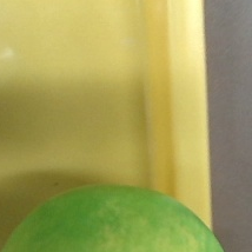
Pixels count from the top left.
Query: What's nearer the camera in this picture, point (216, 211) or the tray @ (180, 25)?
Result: It's the tray @ (180, 25).
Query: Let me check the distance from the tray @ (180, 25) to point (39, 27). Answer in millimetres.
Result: Around 65 millimeters.
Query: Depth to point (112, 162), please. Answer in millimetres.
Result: Somewhere near 209 millimeters.
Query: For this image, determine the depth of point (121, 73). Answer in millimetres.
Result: I'd say 200 millimeters.
